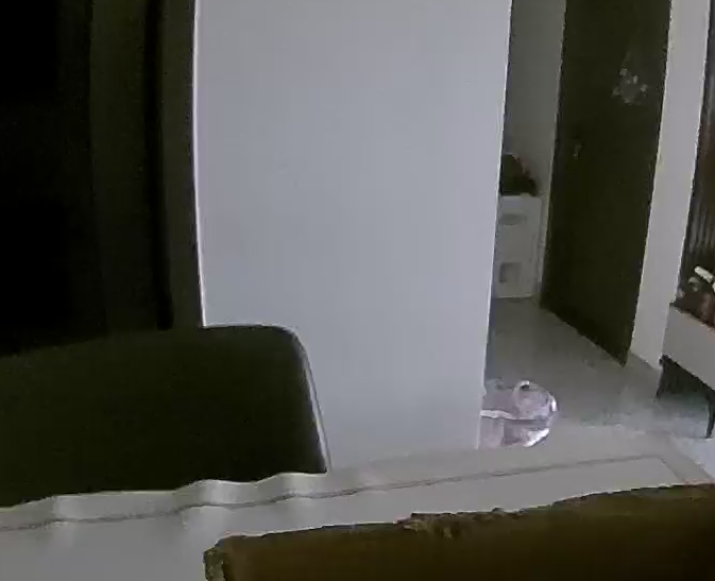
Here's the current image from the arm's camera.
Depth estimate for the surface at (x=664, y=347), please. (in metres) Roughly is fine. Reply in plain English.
It's about 2.4 m away.
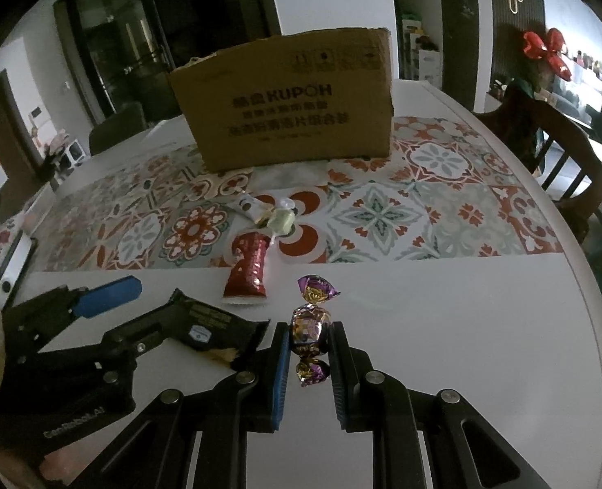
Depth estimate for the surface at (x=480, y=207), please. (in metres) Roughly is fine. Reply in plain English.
It's about 0.2 m away.
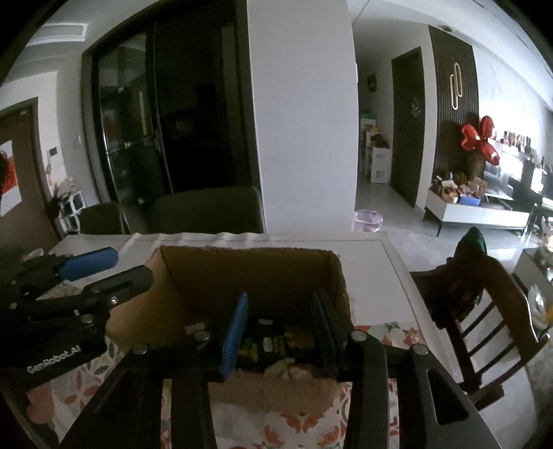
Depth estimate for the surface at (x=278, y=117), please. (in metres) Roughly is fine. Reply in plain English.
It's about 1.1 m away.
